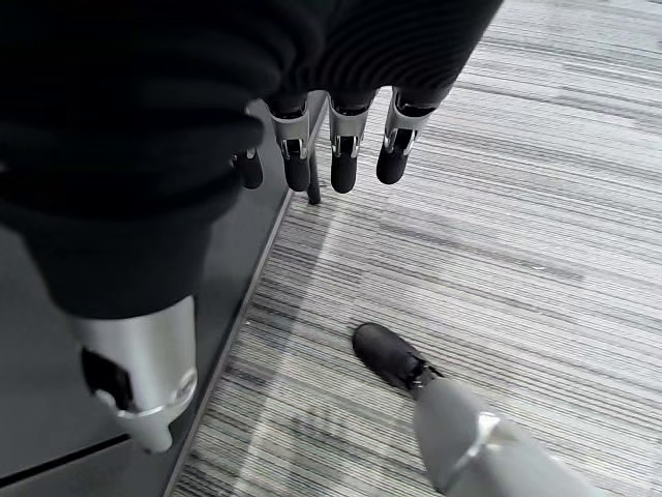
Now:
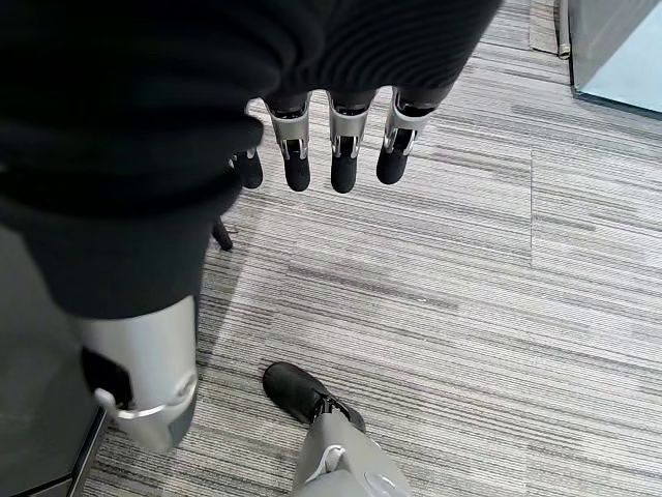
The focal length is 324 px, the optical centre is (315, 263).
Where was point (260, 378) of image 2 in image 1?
[349, 337]
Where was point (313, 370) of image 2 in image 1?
[406, 334]
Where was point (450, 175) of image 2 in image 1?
[579, 122]
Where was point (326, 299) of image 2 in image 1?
[422, 261]
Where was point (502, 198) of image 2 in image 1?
[645, 151]
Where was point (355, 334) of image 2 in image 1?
[455, 301]
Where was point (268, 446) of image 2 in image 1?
[357, 406]
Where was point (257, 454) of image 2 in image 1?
[345, 411]
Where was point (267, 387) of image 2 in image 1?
[357, 347]
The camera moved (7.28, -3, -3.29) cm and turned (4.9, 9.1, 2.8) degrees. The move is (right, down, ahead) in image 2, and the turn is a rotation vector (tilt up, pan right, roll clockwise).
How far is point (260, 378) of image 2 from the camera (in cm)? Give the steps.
Match in image 1: (349, 337)
Lens distortion: small
Without the rotation = (349, 337) rotated by (-4.9, -9.1, -2.8) degrees = (302, 366)
Disparity in x = 302 − 260 = 42 px
Pixels from centre = 302 − 315 = -13 px
Depth = (focal length × move right − pixels from centre × move ahead) ÷ disparity = (324 × 7.28 − (-13) × (-3.29)) ÷ 42 = (2358.72 − 42.77) ÷ 42 = 2315.95 ÷ 42 = 55.1 cm
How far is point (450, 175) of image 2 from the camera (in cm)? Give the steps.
Match in image 1: (579, 122)
Lens distortion: small
Without the rotation = (579, 122) rotated by (-4.9, -9.1, -2.8) degrees = (491, 156)
Disparity in x = 491 − 450 = 41 px
Pixels from centre = 491 − 315 = 176 px
Depth = (focal length × move right − pixels from centre × move ahead) ÷ disparity = (324 × 7.28 − 176 × (-3.29)) ÷ 41 = (2358.72 − (-579.04)) ÷ 41 = 2937.76 ÷ 41 = 71.7 cm
